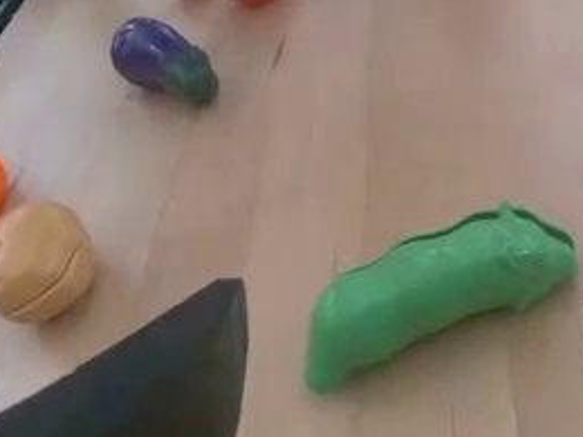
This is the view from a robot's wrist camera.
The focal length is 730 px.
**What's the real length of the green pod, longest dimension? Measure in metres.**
Tip to tip, the green pod measures about 0.091 m.

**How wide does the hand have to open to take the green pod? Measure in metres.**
The width of the green pod is 0.031 m.

